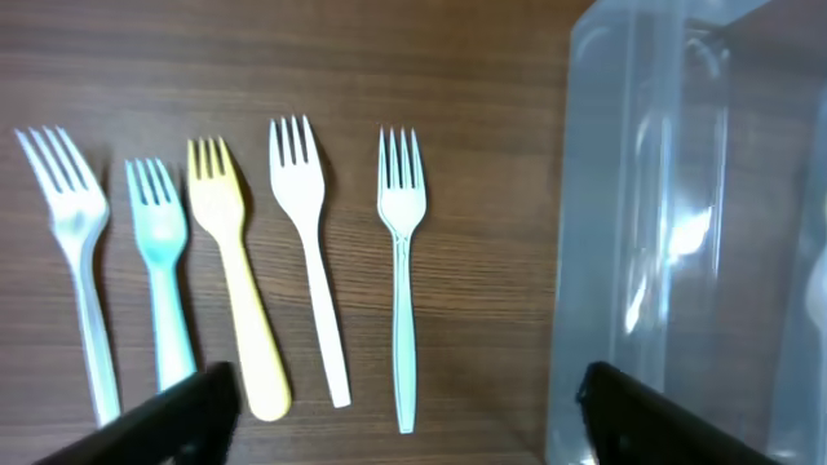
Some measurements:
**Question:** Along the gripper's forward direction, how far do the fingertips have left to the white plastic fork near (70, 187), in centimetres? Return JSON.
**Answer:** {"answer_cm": 13.6}

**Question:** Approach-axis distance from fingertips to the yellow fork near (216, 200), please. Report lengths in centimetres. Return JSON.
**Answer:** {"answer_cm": 13.9}

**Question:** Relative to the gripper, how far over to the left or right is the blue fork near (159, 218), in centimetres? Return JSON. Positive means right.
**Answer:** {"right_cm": -13.6}

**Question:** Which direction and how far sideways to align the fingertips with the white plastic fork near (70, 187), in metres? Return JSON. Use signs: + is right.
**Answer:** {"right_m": -0.181}

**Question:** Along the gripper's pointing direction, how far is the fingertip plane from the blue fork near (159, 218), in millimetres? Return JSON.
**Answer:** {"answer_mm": 132}

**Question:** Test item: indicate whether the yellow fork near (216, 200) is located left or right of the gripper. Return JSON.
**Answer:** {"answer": "left"}

